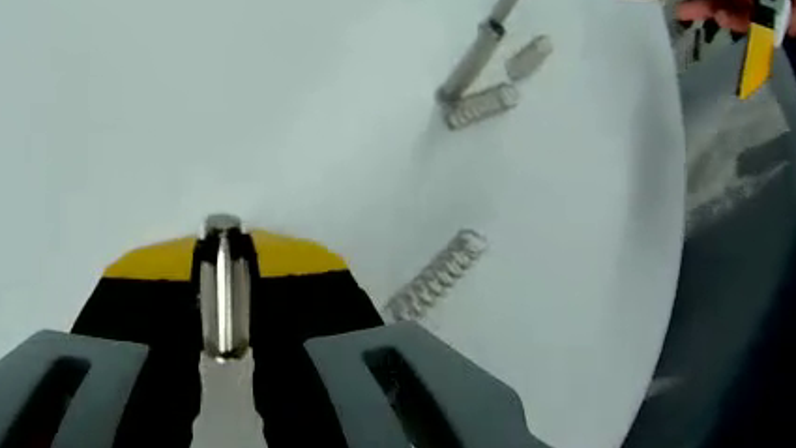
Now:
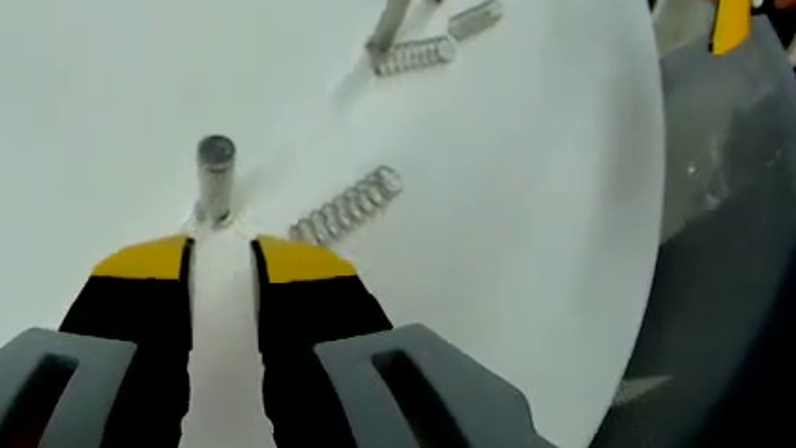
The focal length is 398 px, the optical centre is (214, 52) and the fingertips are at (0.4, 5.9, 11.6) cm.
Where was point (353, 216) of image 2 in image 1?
[443, 283]
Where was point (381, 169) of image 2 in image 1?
[465, 233]
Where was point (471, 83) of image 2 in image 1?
[530, 127]
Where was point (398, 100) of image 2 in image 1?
[469, 152]
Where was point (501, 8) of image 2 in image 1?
[549, 44]
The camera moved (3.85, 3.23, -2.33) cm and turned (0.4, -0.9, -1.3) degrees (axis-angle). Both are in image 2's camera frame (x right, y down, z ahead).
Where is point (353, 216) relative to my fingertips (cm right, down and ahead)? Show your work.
In image 1: (443, 283)
Lens distortion: too large to triangulate
Depth by eye ~ 15.1 cm
Right of the camera ~ 5.9 cm
Down from the camera ~ 6.9 cm
From the fingertips = (right, down, depth) - fingertips = (5.9, 6.9, 15.1) - (0.4, 5.9, 11.6) = (5.5, 1.0, 3.5) cm
Between the fingers? no
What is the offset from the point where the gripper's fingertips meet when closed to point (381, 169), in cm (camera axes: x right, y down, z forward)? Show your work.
In image 1: (465, 233)
Lens distortion: too large to triangulate
Depth by eye ~ 16.1 cm
Right of the camera ~ 7.4 cm
Down from the camera ~ 5.2 cm
From the fingertips = (right, down, depth) - fingertips = (7.4, 5.2, 16.1) - (0.4, 5.9, 11.6) = (7.0, -0.7, 4.5) cm
Between the fingers? no
